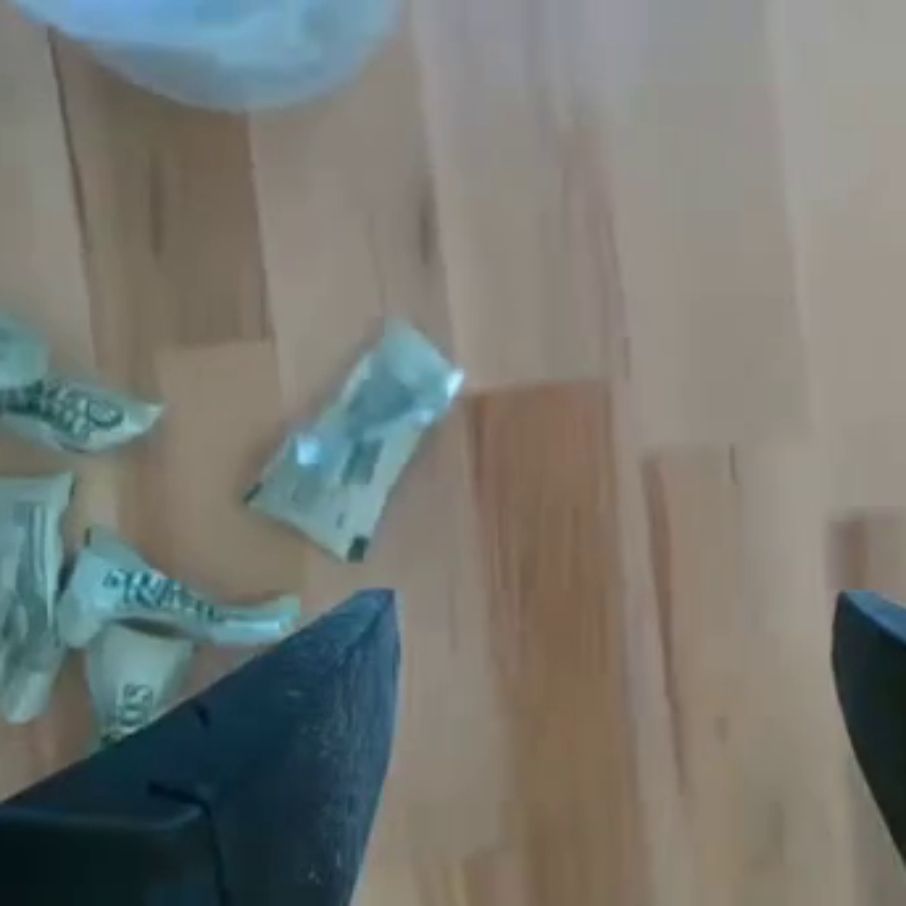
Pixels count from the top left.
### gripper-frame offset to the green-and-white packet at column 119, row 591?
10.9 centimetres to the left, 4.0 centimetres down, 8.2 centimetres forward

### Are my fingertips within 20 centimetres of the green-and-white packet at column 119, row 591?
yes

